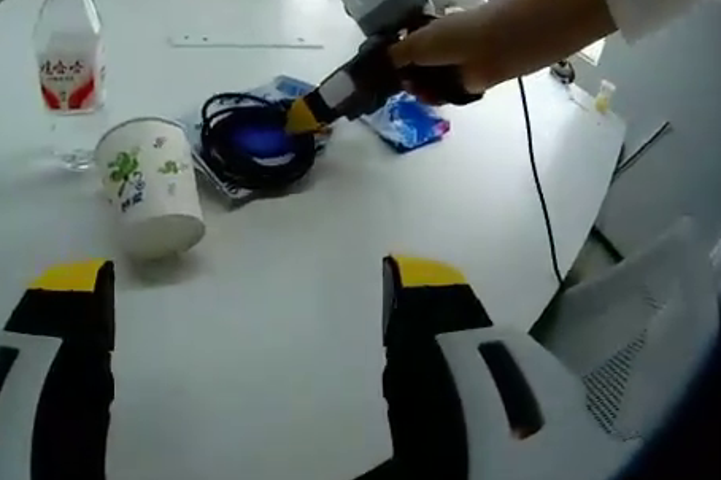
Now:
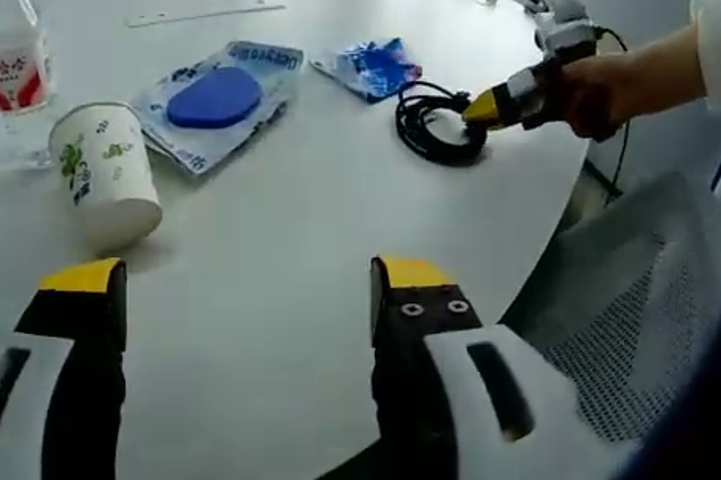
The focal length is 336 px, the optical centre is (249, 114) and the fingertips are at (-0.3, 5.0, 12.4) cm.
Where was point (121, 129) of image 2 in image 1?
[177, 148]
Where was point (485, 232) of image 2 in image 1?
[497, 282]
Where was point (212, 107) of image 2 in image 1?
[254, 136]
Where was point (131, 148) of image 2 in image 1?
[185, 167]
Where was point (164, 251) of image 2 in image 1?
[198, 268]
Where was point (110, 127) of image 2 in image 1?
[167, 144]
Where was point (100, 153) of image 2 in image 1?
[156, 167]
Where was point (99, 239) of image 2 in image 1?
[138, 248]
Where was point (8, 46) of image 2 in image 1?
[65, 47]
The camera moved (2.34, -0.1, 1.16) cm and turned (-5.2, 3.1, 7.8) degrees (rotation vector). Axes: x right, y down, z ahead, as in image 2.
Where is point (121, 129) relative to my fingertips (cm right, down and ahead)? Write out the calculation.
Match in image 1: (177, 148)
Lens distortion: too large to triangulate
Depth by eye ~ 20.7 cm
Right of the camera ~ -8.3 cm
Down from the camera ~ 0.9 cm
Offset = (right, down, depth) - fingertips = (-8.3, 0.9, 20.7) - (-0.3, 5.0, 12.4) = (-8.0, -4.1, 8.3) cm
Between the fingers? no
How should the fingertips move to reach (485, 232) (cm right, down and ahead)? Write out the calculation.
Match in image 1: (497, 282)
Lens distortion: too large to triangulate
Depth by eye ~ 21.3 cm
Right of the camera ~ 19.4 cm
Down from the camera ~ 9.7 cm
Offset = (right, down, depth) - fingertips = (19.4, 9.7, 21.3) - (-0.3, 5.0, 12.4) = (19.7, 4.7, 8.9) cm
Between the fingers? no
